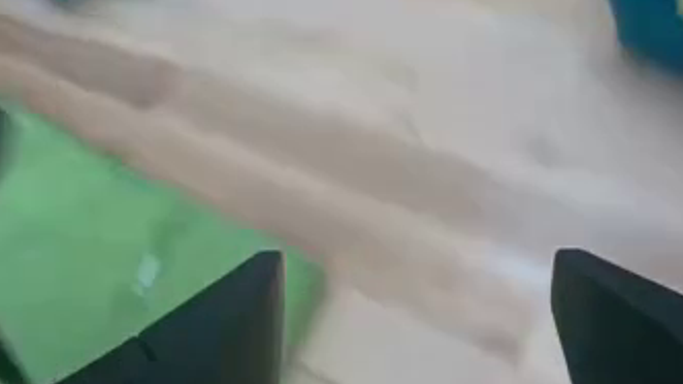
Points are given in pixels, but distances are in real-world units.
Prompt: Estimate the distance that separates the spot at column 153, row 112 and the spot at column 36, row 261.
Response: 11.5 centimeters

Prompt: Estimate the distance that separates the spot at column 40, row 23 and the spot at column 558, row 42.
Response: 37.3 centimeters

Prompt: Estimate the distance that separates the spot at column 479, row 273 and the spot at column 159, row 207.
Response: 19.2 centimeters

